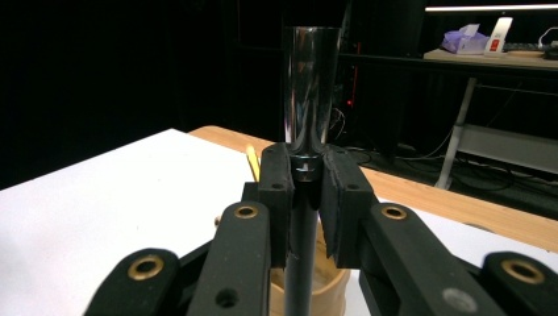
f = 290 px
**Question:** Depth of pixel x=453, y=181 from the viewer?
[A] 1.69 m [B] 0.85 m
**Answer:** A

**Question:** Depth of pixel x=475, y=178 from the viewer?
[A] 1.72 m [B] 2.75 m
**Answer:** A

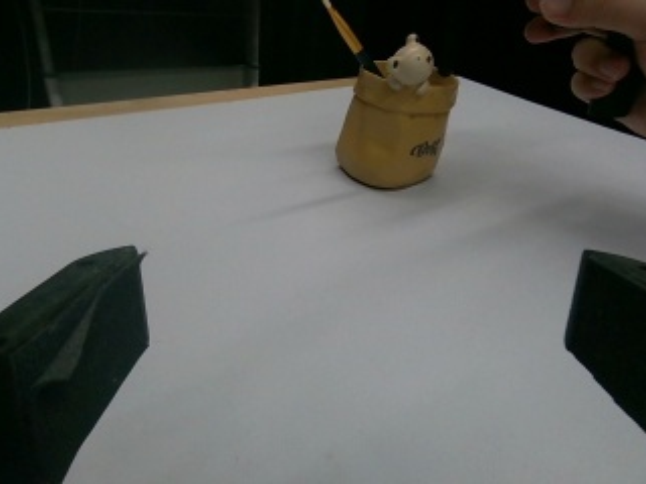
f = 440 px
**Question:** Depth of pixel x=610, y=277 from the viewer?
[A] 0.06 m [B] 0.08 m
**Answer:** B

**Question:** Depth of pixel x=412, y=400 from the viewer?
[A] 0.18 m [B] 0.10 m
**Answer:** A

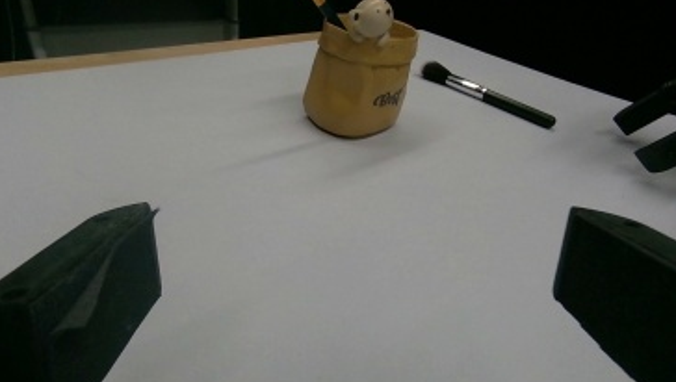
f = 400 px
**Question:** Depth of pixel x=511, y=128 from the viewer?
[A] 0.12 m [B] 0.39 m [C] 0.07 m [D] 0.22 m
**Answer:** B

**Question:** Depth of pixel x=132, y=8 from the viewer?
[A] 2.63 m [B] 1.49 m [C] 4.63 m
**Answer:** B

